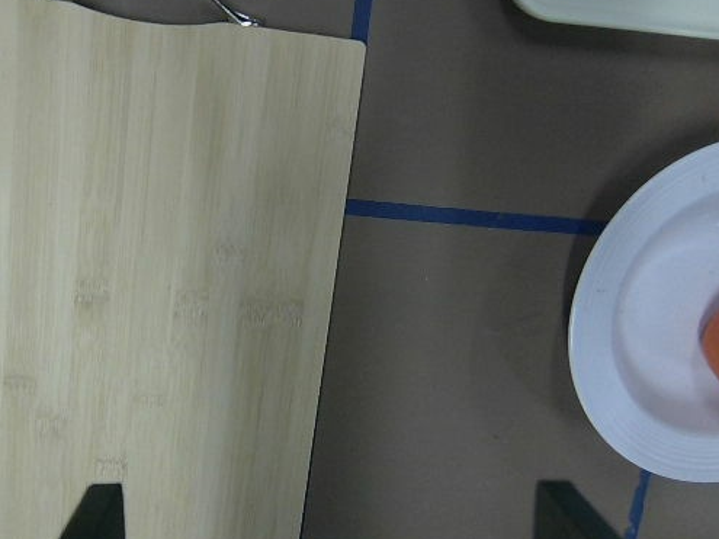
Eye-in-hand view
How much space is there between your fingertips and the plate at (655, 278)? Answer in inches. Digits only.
13.4

